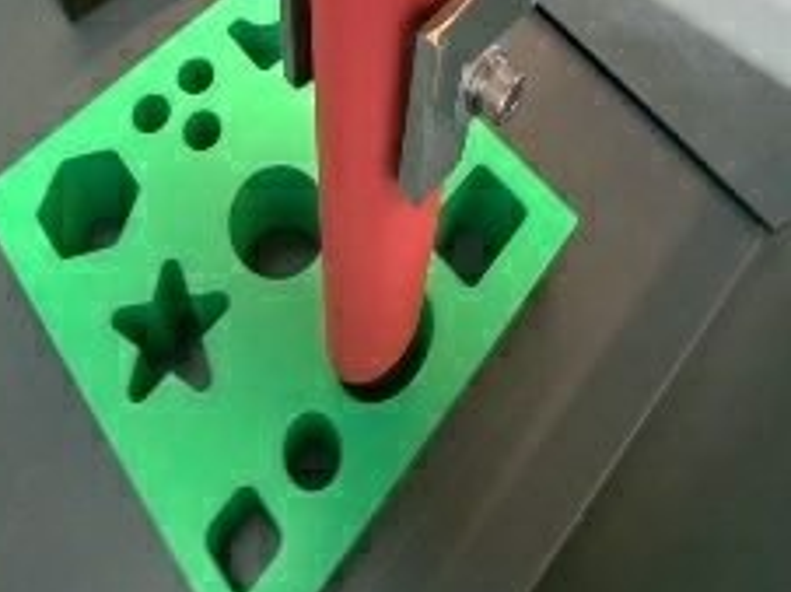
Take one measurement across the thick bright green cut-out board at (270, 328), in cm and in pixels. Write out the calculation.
Physical size: about 23.7 cm
Edge pixels: (32, 153), (424, 441)
Size in the image = sqrt((424 - 32)^2 + (441 - 153)^2) = 486 px
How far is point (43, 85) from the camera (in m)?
0.385
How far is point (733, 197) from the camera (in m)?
0.358
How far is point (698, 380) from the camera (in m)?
0.289
